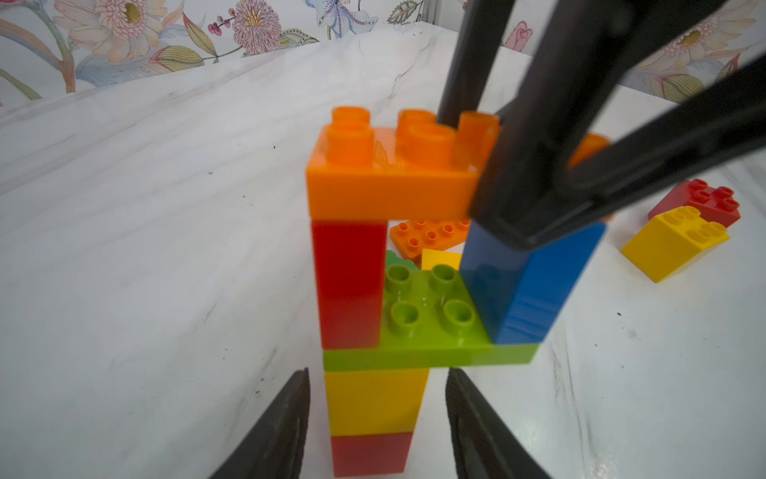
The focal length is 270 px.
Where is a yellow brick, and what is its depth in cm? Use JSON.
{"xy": [392, 404], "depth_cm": 8.5}
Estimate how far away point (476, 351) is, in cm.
6.8
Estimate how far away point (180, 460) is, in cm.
12.7
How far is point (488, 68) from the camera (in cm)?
6.7
